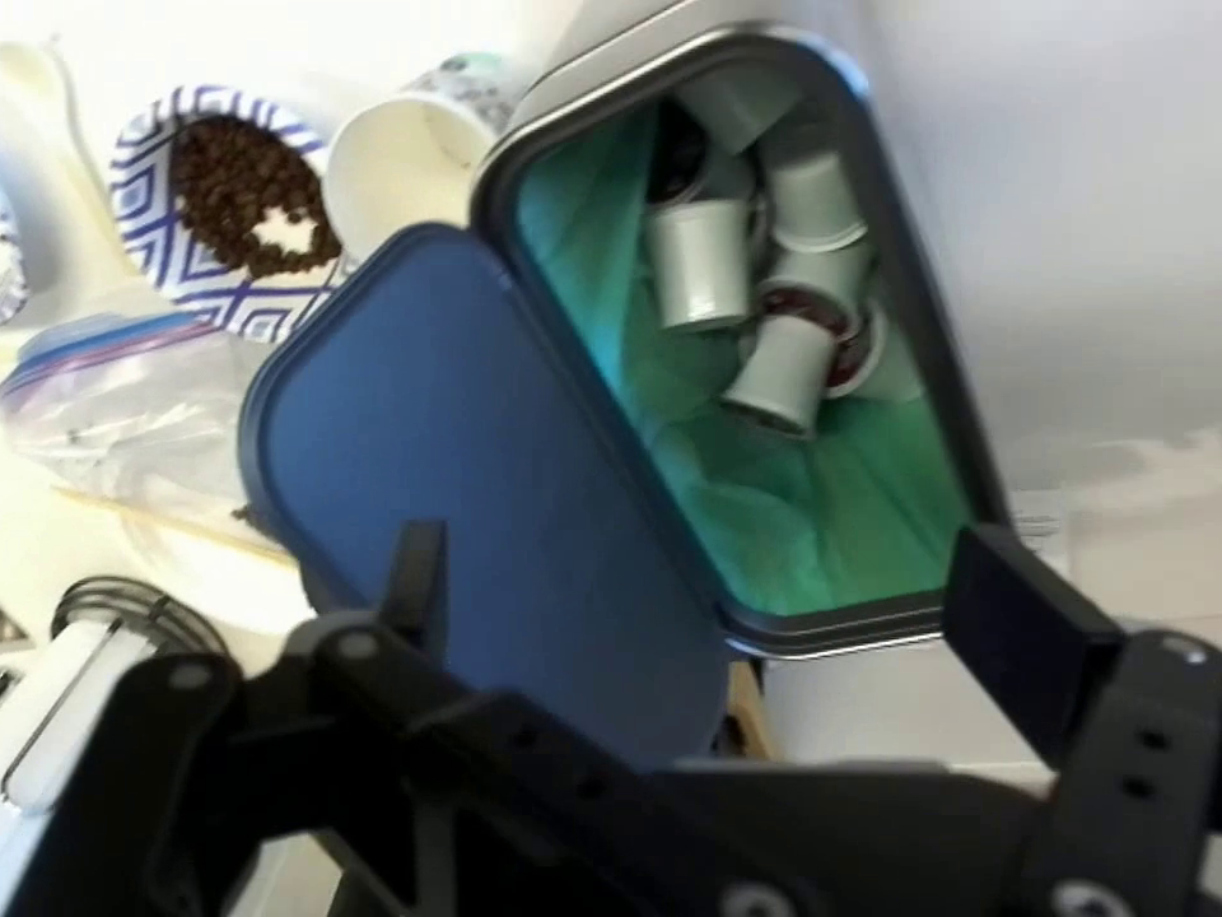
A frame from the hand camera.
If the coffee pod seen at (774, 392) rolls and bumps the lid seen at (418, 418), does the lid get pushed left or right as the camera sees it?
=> left
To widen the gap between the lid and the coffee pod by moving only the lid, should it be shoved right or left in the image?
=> left
